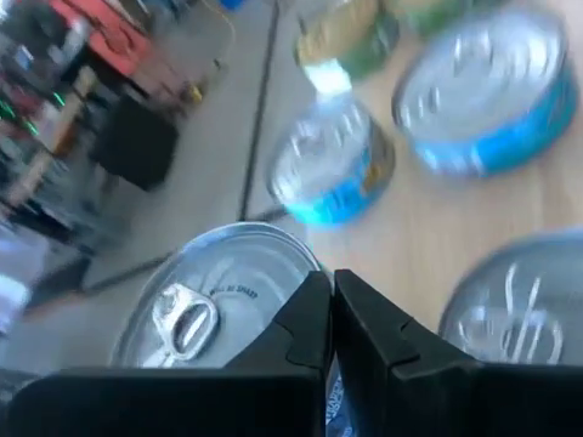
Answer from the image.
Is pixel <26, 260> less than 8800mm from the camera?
Yep.
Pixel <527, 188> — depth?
Around 181mm.
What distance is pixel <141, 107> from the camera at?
Around 3315mm.
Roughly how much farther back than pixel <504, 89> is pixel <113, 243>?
Around 3238mm.
